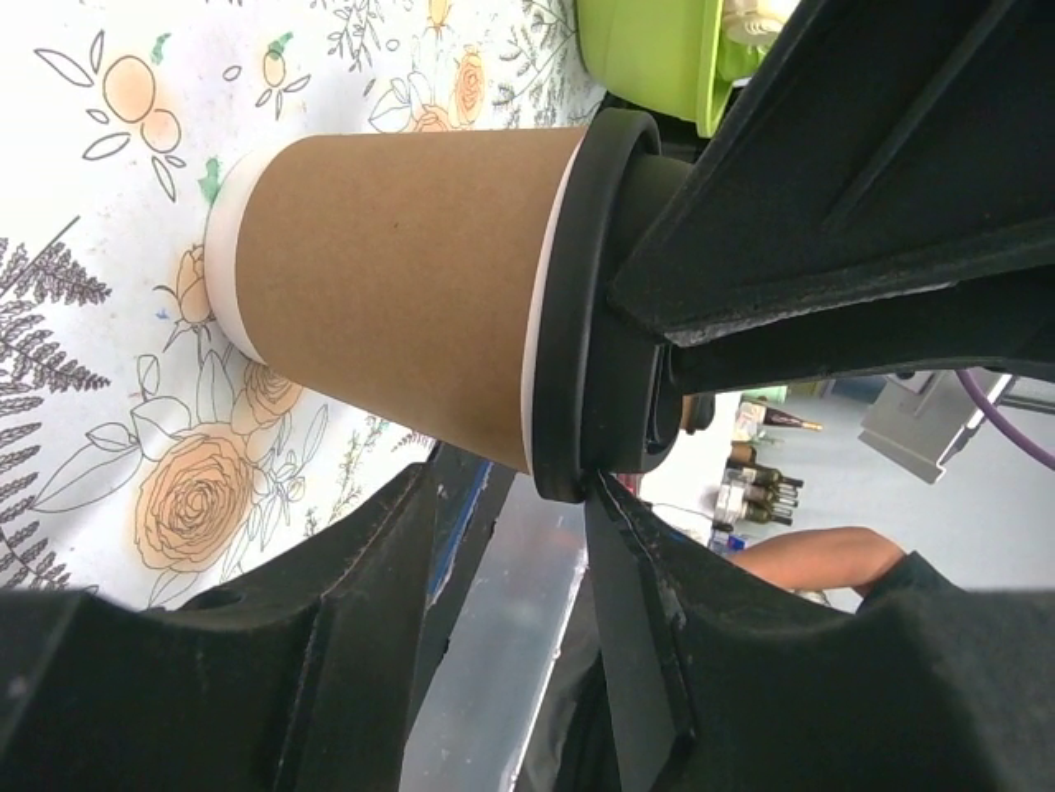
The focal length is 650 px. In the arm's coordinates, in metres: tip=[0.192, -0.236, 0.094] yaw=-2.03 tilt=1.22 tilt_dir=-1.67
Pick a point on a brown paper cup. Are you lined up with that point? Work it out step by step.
Brown paper cup: pixel (396, 281)
Going straight down, the gripper lands at: (231, 411)
Error right in the picture ≈ -0.002 m
Error up in the picture ≈ 0.045 m
Picture right, in the arm's axes = (cos(yaw), sin(yaw)) = (cos(-2.03), sin(-2.03)) = (-0.443, -0.896)
Picture up, in the arm's axes = (-sin(yaw), cos(yaw)) = (0.896, -0.443)
Move = error right * picture right + error up * picture up = -0.002 * (-0.443, -0.896) + 0.045 * (0.896, -0.443) = (0.041, -0.018) m
Goal = tip + move = (0.192, -0.236) + (0.041, -0.018) = (0.233, -0.254) m
Distance to move = sqrt(0.041^2 + (-0.018)^2) = 0.045 m
Lined up (within 0.02 m)? 0.045 >= 0.02, so no
